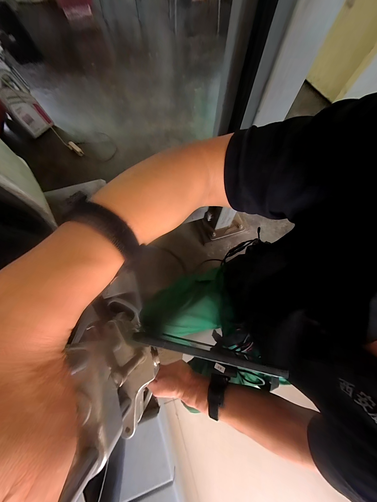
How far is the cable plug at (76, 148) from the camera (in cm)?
117.9
